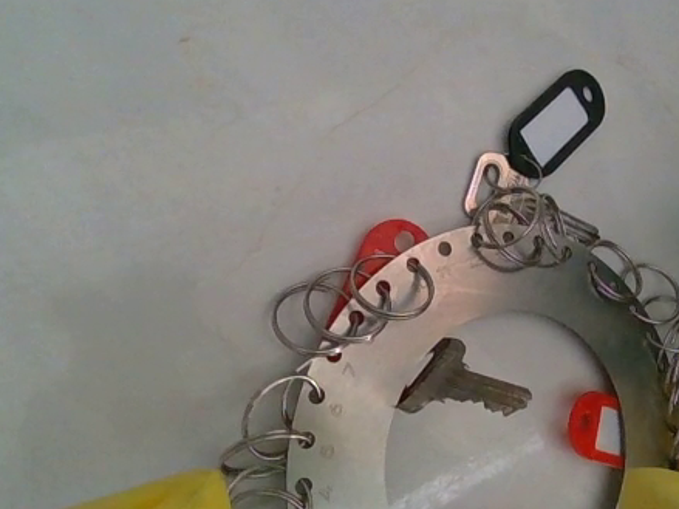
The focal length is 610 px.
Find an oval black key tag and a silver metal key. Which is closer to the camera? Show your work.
Oval black key tag: pixel (566, 112), depth ≈ 20.4 cm
Silver metal key: pixel (443, 381), depth ≈ 17.6 cm
Compare the depths: 17.6 < 20.4
Answer: silver metal key
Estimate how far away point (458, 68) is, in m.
0.190
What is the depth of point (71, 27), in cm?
14.6
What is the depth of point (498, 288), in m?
0.191
